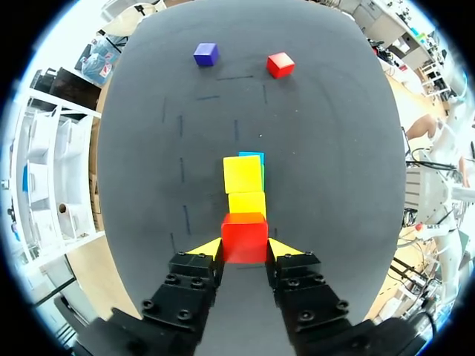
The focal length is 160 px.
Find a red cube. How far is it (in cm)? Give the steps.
Position in the image: (244, 236)
Edge pixels: (221, 238), (268, 238)
Apparent size = 268 - 221 = 47 px
Physical size ≈ 3.1 cm
Distance = focal length · physical size / apparent size = 160 · 3.1 / 47 = 10.6 cm
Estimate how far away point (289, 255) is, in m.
0.077
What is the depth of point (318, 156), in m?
0.213
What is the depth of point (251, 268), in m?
0.223
